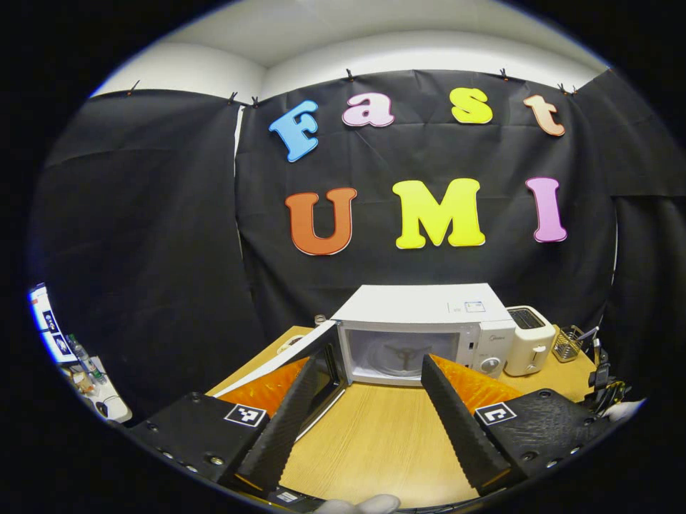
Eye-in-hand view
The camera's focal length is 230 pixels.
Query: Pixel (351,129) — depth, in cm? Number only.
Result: 79.6
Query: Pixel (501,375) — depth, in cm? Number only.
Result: 41.2
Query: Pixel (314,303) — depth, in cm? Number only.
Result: 91.2
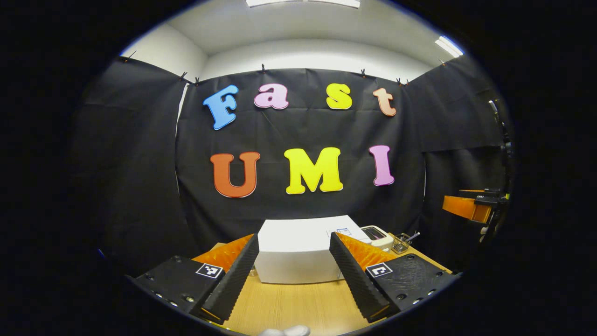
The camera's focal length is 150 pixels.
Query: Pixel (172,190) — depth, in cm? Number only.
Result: 63.8
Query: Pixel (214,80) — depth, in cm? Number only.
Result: 75.6
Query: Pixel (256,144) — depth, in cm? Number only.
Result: 80.3
